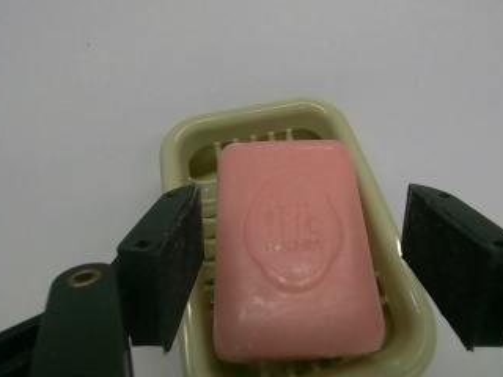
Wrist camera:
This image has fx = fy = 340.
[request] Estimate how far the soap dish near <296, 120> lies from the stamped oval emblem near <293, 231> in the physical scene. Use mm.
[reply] Roughly 68 mm
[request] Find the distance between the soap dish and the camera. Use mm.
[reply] Roughly 164 mm
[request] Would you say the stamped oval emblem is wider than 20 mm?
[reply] Yes
